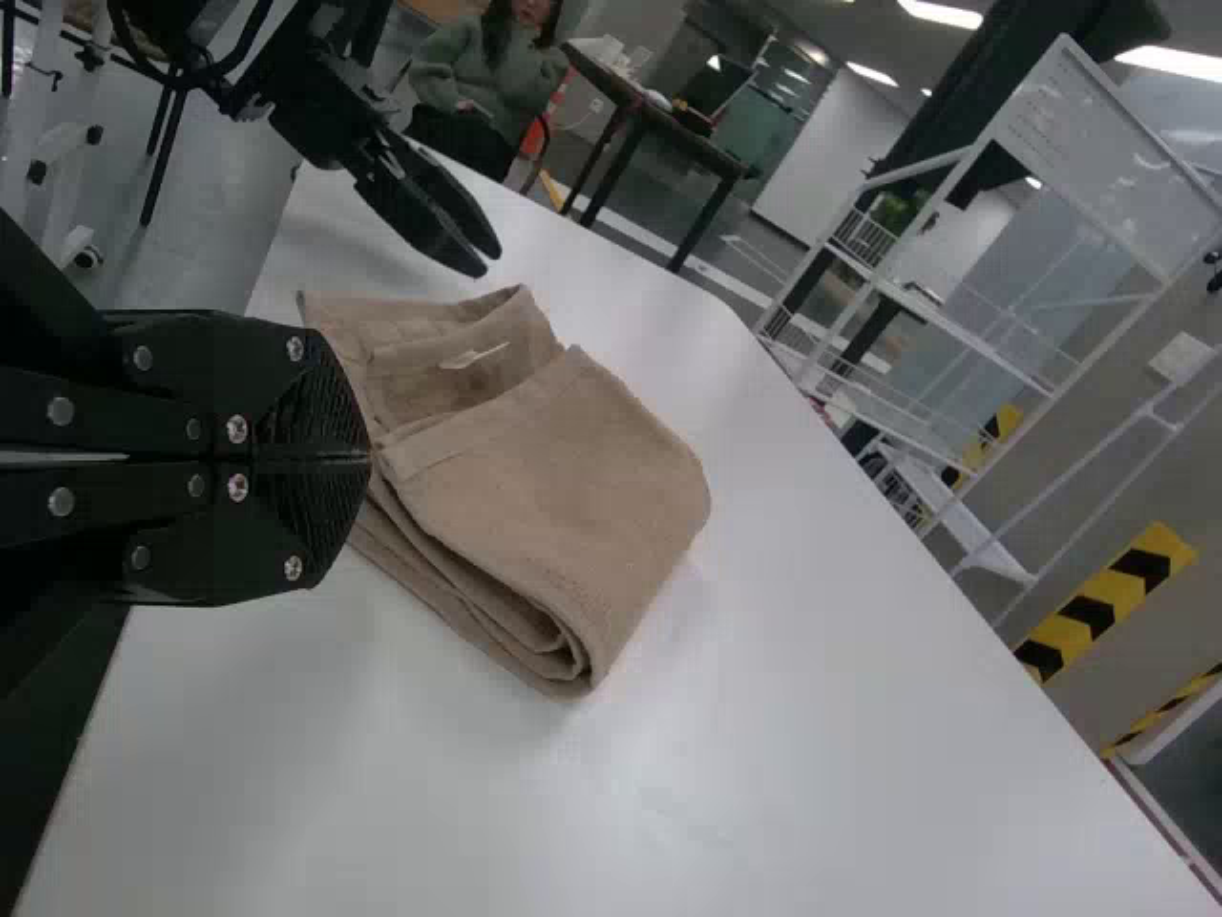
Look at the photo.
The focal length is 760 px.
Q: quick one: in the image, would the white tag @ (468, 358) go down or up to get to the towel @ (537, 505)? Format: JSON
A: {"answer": "down"}
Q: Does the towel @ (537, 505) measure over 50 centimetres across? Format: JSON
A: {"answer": false}
